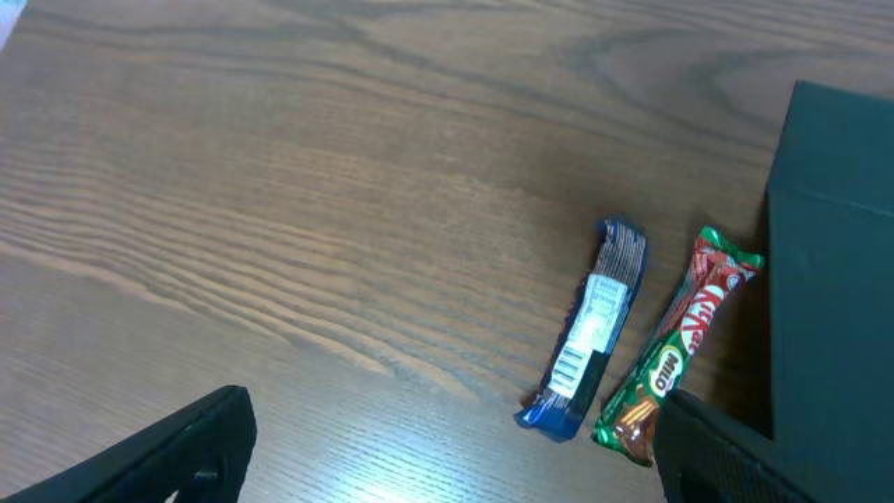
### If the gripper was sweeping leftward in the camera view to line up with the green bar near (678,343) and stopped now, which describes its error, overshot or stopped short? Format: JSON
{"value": "overshot"}

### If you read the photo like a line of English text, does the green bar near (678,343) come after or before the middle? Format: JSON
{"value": "after"}

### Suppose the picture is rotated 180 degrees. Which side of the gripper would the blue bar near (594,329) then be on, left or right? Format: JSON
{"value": "left"}

